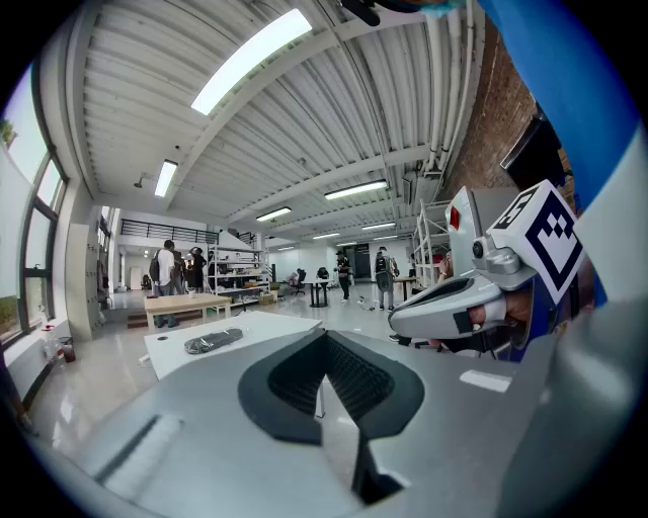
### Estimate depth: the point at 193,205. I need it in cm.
Close to 314.0 cm.

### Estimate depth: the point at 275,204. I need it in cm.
Close to 380.2 cm.

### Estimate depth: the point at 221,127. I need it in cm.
Close to 119.0 cm.

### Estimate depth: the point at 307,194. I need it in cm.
Close to 334.1 cm.

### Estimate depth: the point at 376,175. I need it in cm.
Close to 264.2 cm.

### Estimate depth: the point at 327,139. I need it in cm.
Close to 176.1 cm.

